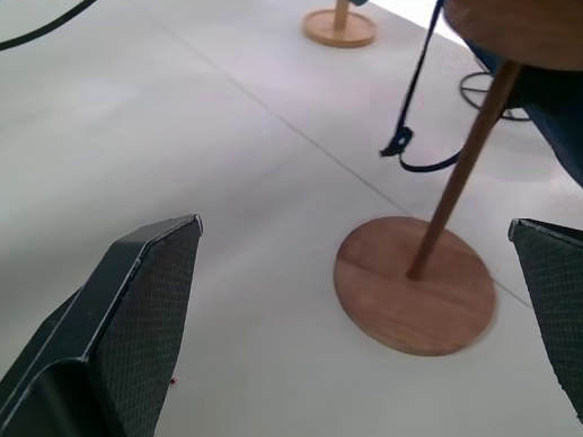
Give me the depth of the spot at pixel x=343, y=342. Answer in mm. Leave out the unit.
Answer:
347
I want to know how far the spot at pixel x=294, y=43 is from the camera. Answer in mm. Leave out the unit.
Answer:
692
How far is the spot at pixel x=404, y=287 from me, looking through this camera, in mm? Leave out the unit.
Answer:
376
distance from the spot at pixel x=343, y=342 to the spot at pixel x=396, y=321, in mm? Leave out the unit.
Answer:
46
Could you estimate how far the spot at pixel x=327, y=133 is from the camera, in mm? Leave out the unit.
Answer:
530
Which one is more in the foreground, the spot at pixel x=396, y=321 or the spot at pixel x=326, y=162?
Answer:
spot at pixel x=396, y=321
How far is the spot at pixel x=326, y=162 located from the spot at pixel x=404, y=287, in mm? Leave out the unit.
Answer:
175
Depth estimate for the spot at pixel x=573, y=308, please. Answer in mm. Leave out the unit.
Answer:
81
